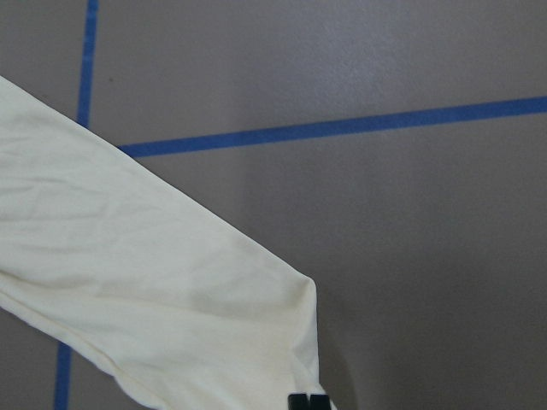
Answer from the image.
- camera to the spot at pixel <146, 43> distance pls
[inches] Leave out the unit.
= 11.4
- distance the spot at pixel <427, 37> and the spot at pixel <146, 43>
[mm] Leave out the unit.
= 196
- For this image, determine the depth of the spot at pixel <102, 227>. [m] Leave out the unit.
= 0.263
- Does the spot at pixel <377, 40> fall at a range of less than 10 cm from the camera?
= no
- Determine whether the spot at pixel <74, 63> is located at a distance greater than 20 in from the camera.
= no
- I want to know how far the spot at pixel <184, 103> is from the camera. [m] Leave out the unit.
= 0.273
